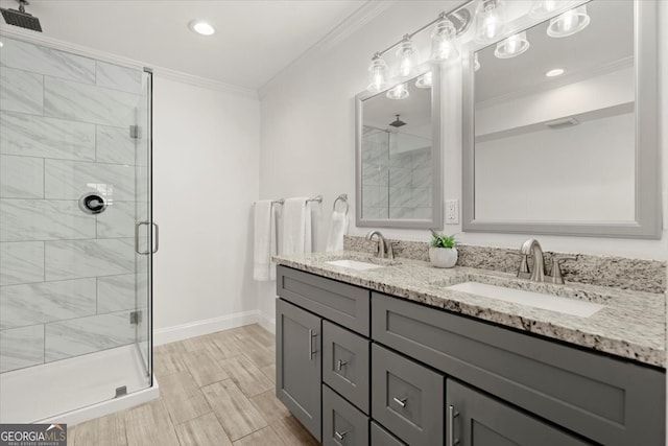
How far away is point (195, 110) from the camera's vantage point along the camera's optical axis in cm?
287

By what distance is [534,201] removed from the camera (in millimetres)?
1232

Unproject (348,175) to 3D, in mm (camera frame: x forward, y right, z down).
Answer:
(2111, 96, -319)

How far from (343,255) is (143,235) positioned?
144cm

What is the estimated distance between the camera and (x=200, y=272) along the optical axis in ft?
9.62

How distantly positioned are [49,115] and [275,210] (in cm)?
171

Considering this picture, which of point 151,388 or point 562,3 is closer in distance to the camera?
point 562,3

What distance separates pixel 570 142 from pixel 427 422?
108 cm

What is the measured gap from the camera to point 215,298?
3012 millimetres

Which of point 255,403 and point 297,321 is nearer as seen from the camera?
point 297,321

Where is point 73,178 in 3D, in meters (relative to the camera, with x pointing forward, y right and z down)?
(2.22, -1.86, -0.32)

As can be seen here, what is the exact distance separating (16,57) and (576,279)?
10.9ft

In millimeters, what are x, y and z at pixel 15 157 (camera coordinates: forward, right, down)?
(2045, -2095, -432)

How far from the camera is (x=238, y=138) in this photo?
123 inches

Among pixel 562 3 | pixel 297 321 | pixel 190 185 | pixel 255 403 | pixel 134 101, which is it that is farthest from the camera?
pixel 190 185

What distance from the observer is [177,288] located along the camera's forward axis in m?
2.80

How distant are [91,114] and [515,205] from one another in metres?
2.80

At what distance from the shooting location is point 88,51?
2.36 m

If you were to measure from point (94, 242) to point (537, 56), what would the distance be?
292cm

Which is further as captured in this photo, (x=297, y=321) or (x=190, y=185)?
(x=190, y=185)

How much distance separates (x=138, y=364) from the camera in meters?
2.21

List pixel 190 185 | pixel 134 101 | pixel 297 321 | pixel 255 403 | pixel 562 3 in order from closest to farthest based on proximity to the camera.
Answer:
1. pixel 562 3
2. pixel 297 321
3. pixel 255 403
4. pixel 134 101
5. pixel 190 185

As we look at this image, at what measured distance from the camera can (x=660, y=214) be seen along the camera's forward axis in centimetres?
94
